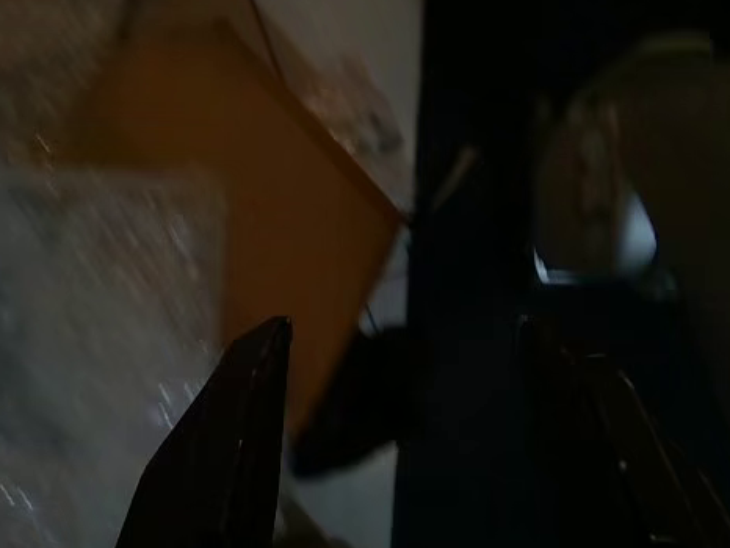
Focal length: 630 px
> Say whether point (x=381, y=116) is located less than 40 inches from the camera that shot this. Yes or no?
Yes
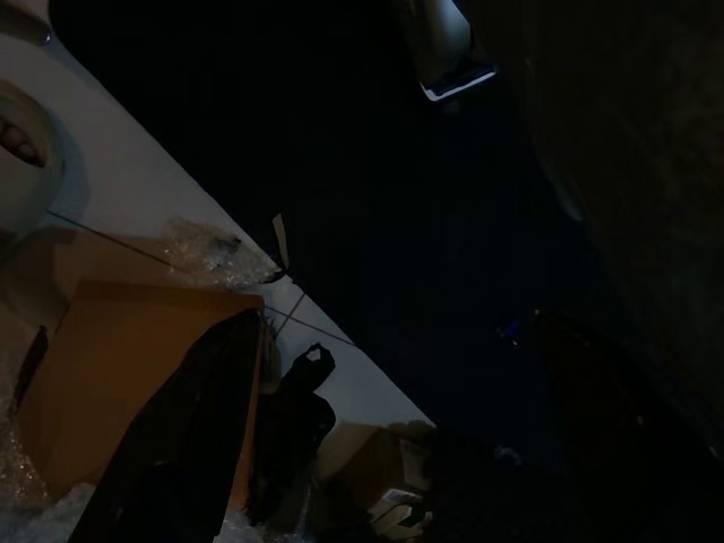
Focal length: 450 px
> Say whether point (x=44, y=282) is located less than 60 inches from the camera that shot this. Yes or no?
Yes
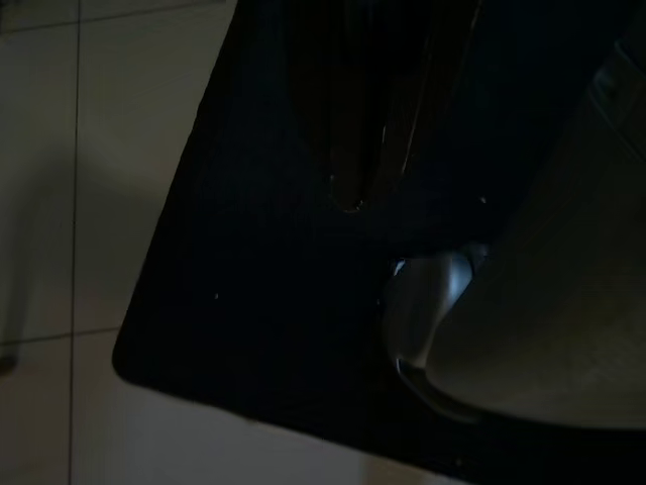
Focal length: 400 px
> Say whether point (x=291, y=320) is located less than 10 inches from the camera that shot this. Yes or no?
No
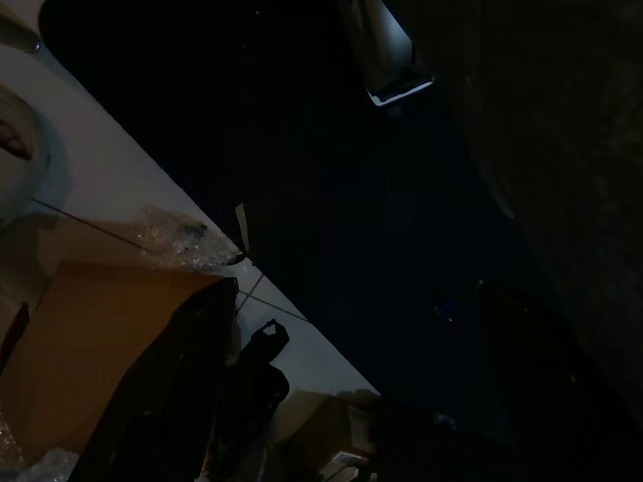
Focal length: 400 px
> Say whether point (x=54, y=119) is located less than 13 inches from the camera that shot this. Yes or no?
No
